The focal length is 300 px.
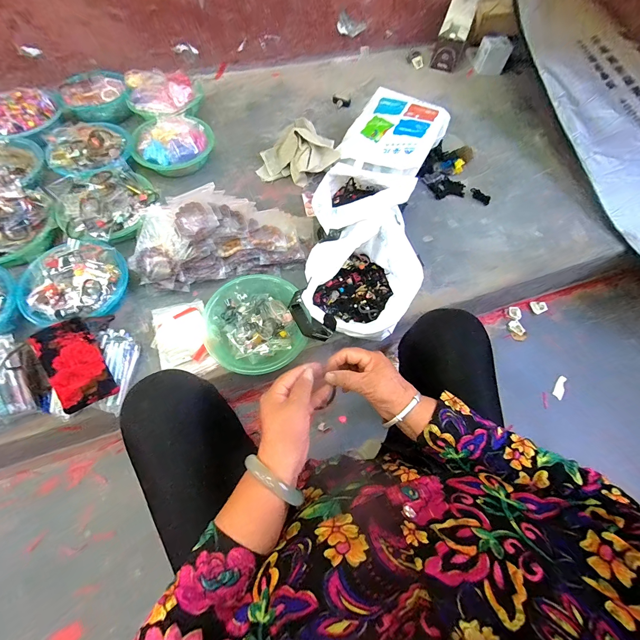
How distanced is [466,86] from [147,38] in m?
1.277

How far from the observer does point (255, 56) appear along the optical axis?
1205 millimetres

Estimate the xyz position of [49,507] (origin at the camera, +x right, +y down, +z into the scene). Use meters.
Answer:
(-0.657, 0.457, 0.739)

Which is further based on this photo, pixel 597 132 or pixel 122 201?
pixel 597 132

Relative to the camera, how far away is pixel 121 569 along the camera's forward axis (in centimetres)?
74.3

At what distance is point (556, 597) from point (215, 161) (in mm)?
1158

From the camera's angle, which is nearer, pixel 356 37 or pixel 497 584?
pixel 497 584

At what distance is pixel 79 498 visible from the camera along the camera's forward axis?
30.15 inches

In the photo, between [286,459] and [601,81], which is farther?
[601,81]

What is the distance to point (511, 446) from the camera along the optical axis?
34.7 centimetres

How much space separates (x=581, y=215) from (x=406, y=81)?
99.7 centimetres

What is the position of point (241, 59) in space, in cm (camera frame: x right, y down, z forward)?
(-30.9, -101.9, 119.0)

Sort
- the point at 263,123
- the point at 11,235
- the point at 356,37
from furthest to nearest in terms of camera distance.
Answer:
1. the point at 356,37
2. the point at 263,123
3. the point at 11,235

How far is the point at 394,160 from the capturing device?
0.876m

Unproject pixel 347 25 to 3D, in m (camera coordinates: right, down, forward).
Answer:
(0.112, -1.214, 1.250)

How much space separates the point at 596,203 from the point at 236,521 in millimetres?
1296

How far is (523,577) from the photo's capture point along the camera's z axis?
0.192 m

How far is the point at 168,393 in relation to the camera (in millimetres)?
441

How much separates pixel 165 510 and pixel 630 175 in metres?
1.466

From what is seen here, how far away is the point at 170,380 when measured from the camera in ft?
1.465

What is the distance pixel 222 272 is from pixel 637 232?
1227 millimetres

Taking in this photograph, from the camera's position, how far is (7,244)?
71.4 cm

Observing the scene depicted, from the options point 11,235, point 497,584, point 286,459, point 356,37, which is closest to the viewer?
point 497,584
